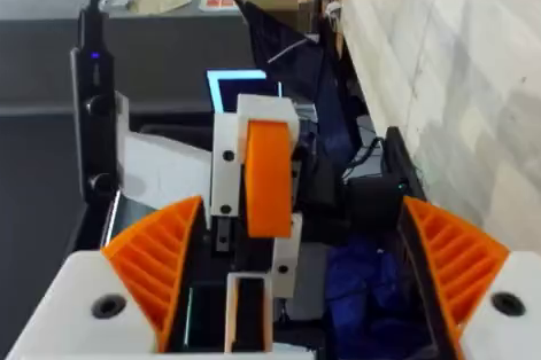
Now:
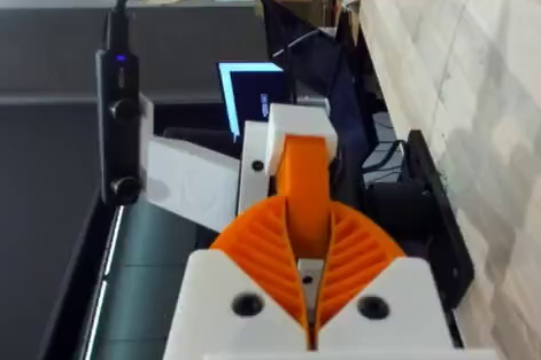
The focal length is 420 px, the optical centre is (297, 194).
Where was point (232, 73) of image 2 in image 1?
[220, 81]
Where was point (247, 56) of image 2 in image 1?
[235, 64]
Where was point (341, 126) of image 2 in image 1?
[327, 129]
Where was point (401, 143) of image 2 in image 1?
[380, 141]
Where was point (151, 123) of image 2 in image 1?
[126, 118]
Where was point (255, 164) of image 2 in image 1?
[226, 154]
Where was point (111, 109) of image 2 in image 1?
[87, 105]
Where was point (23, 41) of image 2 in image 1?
[10, 53]
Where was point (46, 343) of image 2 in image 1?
hidden
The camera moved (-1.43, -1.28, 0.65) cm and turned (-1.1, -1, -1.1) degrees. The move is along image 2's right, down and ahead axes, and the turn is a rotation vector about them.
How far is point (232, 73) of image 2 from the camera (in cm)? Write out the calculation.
In image 1: (220, 81)
Lens distortion: small
Corrected for the turn = (220, 81) rotated by (1.1, 1, 1.1) degrees = (229, 71)
Disparity in x = 229 - 232 = -3 px, too small to triangulate
Depth ≈ 199.8 cm
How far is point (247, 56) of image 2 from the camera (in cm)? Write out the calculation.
In image 1: (235, 64)
Lens distortion: small
Corrected for the turn = (235, 64) rotated by (1.1, 1, 1.1) degrees = (245, 54)
Disparity in x = 245 - 247 = -2 px, too small to triangulate
Depth ≈ 344.3 cm
